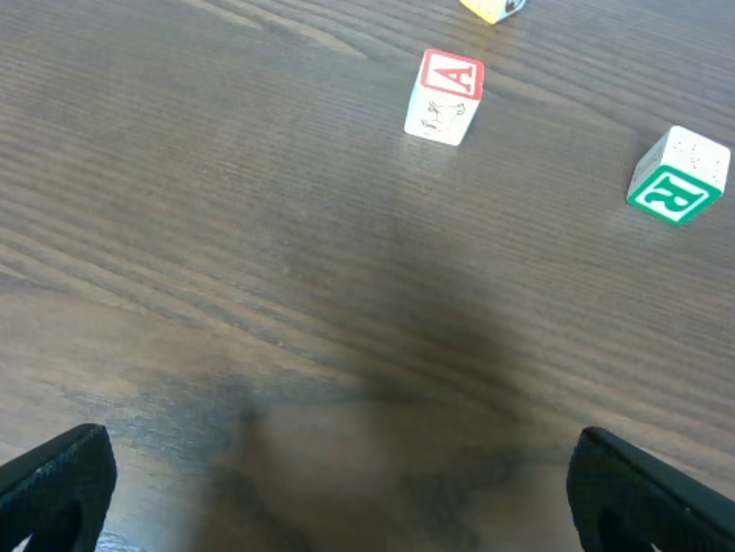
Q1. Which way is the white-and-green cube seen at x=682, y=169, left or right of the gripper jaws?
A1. Horizontally, the white-and-green cube seen at x=682, y=169 is offset from the gripper to the right.

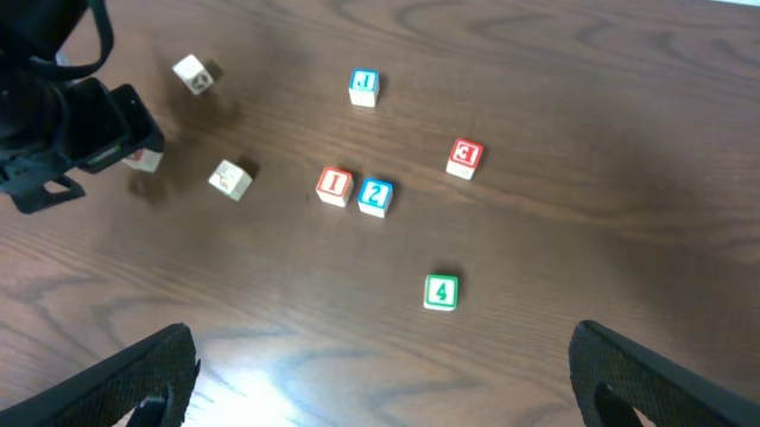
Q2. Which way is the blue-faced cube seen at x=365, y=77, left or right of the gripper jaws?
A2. Horizontally, the blue-faced cube seen at x=365, y=77 is offset from the gripper to the left.

